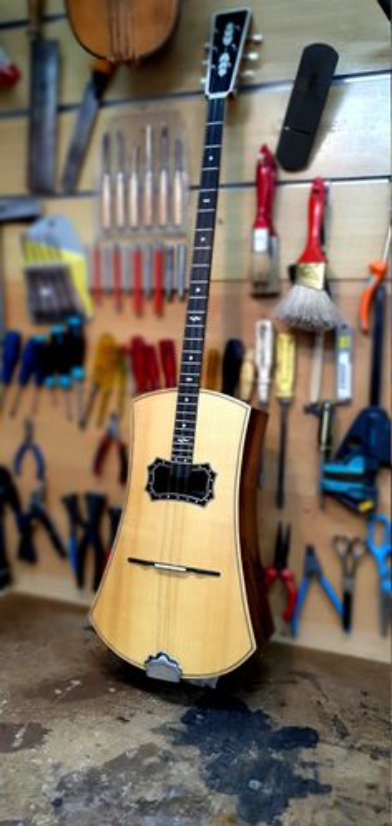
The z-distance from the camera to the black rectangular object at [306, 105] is 1.41m.
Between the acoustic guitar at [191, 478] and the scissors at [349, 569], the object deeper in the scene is the scissors.
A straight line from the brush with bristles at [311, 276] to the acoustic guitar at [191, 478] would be 0.38m long.
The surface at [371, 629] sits 1.58m from the camera.
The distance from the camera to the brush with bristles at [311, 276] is 1.48m.
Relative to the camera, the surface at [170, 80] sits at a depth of 1.59m.
